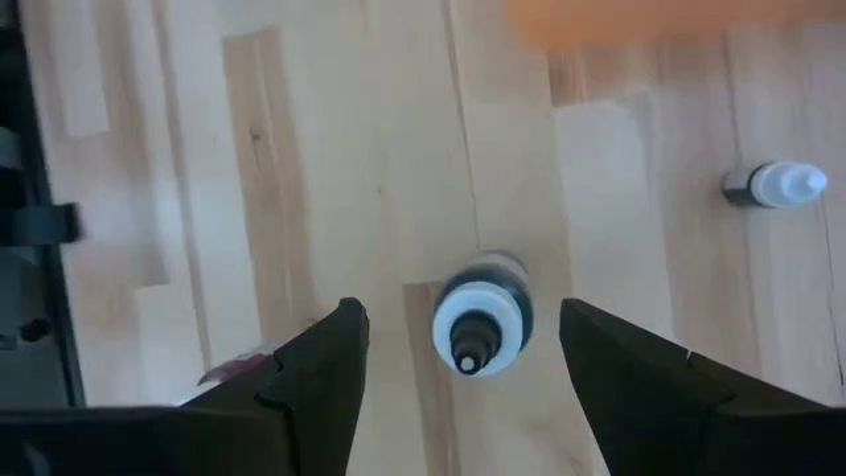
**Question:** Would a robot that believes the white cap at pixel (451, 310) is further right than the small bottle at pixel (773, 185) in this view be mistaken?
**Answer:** yes

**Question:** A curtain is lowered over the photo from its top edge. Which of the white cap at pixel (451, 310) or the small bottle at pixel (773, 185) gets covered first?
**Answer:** the small bottle

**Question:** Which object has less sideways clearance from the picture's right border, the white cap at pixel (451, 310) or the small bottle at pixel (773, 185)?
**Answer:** the small bottle

